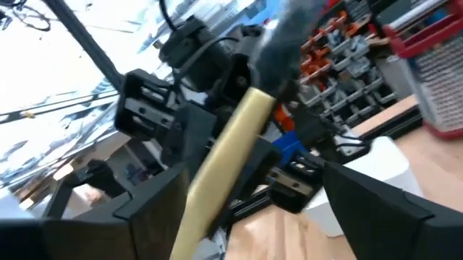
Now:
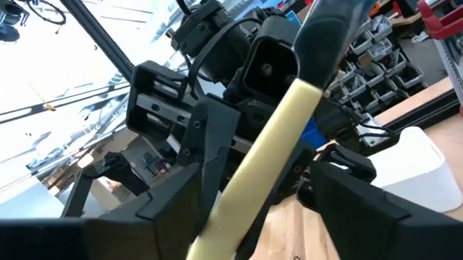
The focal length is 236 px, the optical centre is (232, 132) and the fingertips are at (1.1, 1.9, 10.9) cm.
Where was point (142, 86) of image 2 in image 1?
[130, 91]
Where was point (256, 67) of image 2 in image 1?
[233, 79]
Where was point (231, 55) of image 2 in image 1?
[212, 68]
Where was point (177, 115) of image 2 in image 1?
[161, 118]
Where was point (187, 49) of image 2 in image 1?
[173, 61]
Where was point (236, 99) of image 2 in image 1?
[214, 105]
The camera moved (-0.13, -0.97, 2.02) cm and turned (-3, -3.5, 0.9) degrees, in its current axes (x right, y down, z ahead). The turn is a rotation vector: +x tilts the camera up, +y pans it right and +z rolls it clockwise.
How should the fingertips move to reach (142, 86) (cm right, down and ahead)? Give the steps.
Match in image 1: (130, 91)
Lens distortion: small
Corrected for the turn = (130, 91) rotated by (3, 3.5, -0.9) degrees = (145, 81)
Disparity in y = 81 - 86 = -5 px, too small to triangulate
Depth ≈ 17.6 cm
Right of the camera = (x - centre x) · depth / focal length = (142 - 232) · 17.6 / 236 = -6.7 cm
Down from the camera = (y - centre y) · depth / focal length = (86 - 132) · 17.6 / 236 = -3.4 cm
Offset = (right, down, depth) - fingertips = (-6.7, -3.4, 17.6) - (1.1, 1.9, 10.9) = (-7.8, -5.3, 6.7) cm
Between the fingers? no
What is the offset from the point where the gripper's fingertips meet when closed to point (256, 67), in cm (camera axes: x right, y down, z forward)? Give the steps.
Match in image 1: (233, 79)
Lens distortion: small
Corrected for the turn = (233, 79) rotated by (3, 3.5, -0.9) degrees = (247, 66)
Disparity in x = 247 - 256 = -9 px, too small to triangulate
Depth ≈ 16.5 cm
Right of the camera = (x - centre x) · depth / focal length = (256 - 232) · 16.5 / 236 = 1.7 cm
Down from the camera = (y - centre y) · depth / focal length = (67 - 132) · 16.5 / 236 = -4.5 cm
Offset = (right, down, depth) - fingertips = (1.7, -4.5, 16.5) - (1.1, 1.9, 10.9) = (0.6, -6.4, 5.6) cm
Between the fingers? no
